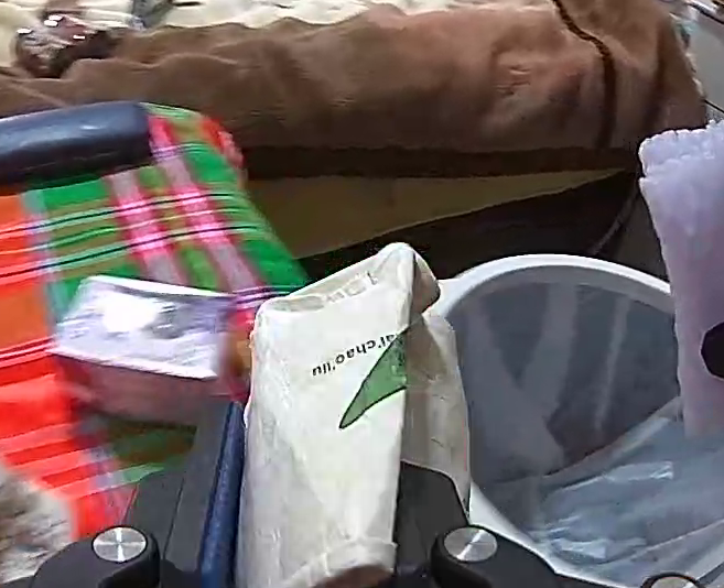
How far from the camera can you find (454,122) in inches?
32.29

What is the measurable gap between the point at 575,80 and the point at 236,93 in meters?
0.51

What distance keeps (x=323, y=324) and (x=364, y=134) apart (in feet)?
2.20

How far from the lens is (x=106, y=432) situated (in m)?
0.27

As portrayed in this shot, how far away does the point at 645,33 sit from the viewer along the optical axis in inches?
38.95

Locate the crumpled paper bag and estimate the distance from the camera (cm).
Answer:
(353,404), 9.9 cm

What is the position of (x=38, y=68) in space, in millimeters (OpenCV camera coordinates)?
(-369, -255, 684)

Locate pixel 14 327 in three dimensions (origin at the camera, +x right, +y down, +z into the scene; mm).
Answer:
(-171, 19, 306)

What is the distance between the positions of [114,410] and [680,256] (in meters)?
0.23

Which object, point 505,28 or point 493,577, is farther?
point 505,28

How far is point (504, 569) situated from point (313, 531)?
2.5 cm

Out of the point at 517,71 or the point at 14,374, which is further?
the point at 517,71

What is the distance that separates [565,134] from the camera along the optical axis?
928mm

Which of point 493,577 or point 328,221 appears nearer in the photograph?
point 493,577

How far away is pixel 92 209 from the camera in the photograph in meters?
0.39

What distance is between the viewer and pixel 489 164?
0.89 meters

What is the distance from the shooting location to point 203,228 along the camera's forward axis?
387 mm

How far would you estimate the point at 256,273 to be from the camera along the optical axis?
0.36 metres
